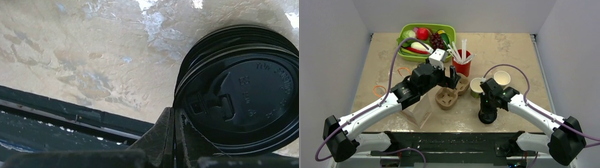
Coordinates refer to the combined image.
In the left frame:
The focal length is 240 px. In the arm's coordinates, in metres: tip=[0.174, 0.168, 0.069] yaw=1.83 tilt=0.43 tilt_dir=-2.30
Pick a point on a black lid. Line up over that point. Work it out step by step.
Black lid: at (249, 93)
Spot straight below the gripper: (180, 101)
Offset right in the picture ≈ 0.045 m
Offset up in the picture ≈ 0.003 m
Picture right, in the arm's axes = (cos(yaw), sin(yaw)) = (cos(1.83), sin(1.83)) = (-0.256, 0.967)
Picture up, in the arm's axes = (-sin(yaw), cos(yaw)) = (-0.967, -0.256)
Move = offset right * picture right + offset up * picture up = 0.045 * (-0.256, 0.967) + 0.003 * (-0.967, -0.256) = (-0.014, 0.043) m
New position = tip + move = (0.174, 0.168) + (-0.014, 0.043) = (0.160, 0.211) m
Length of the move = sqrt((-0.014)^2 + 0.043^2) = 0.045 m
Lined up before moving (within 0.02 m)? 0.045 >= 0.02, so no
